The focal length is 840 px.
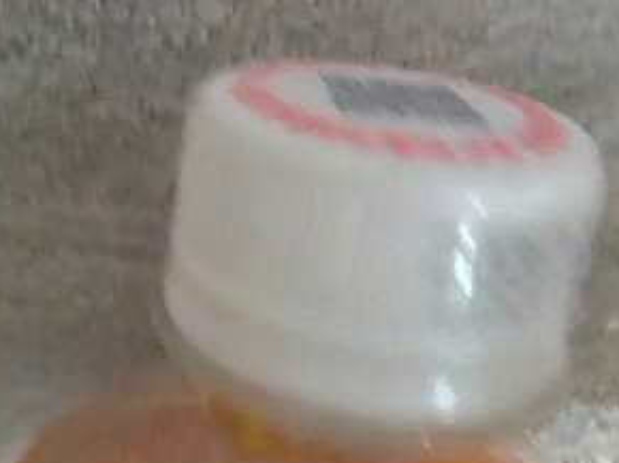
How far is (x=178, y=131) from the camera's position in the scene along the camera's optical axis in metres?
0.09

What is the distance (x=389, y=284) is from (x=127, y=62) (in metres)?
0.04

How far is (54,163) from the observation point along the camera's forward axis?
0.09 metres

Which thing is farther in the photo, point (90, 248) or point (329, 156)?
point (90, 248)

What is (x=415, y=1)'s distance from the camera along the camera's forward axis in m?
0.09

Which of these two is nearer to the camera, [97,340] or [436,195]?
[436,195]

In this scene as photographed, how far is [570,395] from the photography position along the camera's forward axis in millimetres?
108

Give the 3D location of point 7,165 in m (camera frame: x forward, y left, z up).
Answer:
(0.092, 0.034, 0.007)

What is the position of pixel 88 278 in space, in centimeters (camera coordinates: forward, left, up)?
(9.9, 2.7, -0.6)

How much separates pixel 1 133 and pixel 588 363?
0.07m

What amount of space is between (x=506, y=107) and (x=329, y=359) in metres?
0.03

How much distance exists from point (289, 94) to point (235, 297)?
0.02 metres

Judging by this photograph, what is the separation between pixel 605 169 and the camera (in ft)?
0.31

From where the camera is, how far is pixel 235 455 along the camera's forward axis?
0.09m

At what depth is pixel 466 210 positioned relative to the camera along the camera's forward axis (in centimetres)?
7.8

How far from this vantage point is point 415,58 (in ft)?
0.29

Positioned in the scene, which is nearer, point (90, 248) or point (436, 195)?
point (436, 195)

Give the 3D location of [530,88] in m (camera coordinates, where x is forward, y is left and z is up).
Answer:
(0.091, -0.023, 0.015)

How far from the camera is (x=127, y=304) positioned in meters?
0.10

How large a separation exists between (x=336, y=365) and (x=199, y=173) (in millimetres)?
23
